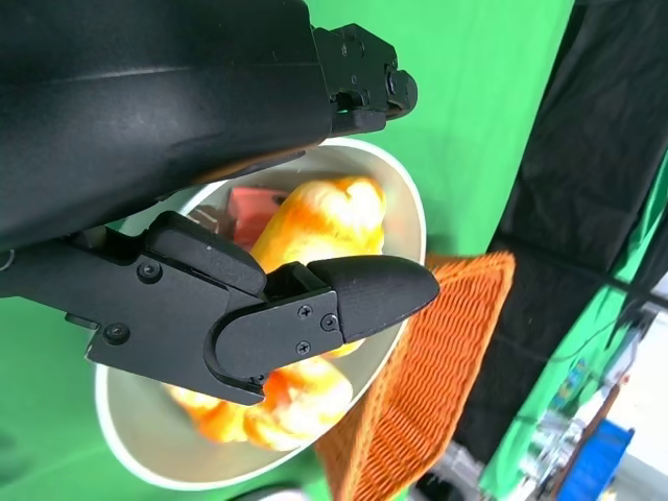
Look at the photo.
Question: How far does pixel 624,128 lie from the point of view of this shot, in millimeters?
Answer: 733 mm

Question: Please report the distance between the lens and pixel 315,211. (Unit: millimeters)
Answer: 184 mm

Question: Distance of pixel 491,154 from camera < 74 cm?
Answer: yes

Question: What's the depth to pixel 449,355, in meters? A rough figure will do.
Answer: 0.48 m

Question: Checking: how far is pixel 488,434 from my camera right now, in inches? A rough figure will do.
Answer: 40 in

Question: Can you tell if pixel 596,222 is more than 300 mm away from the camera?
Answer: yes

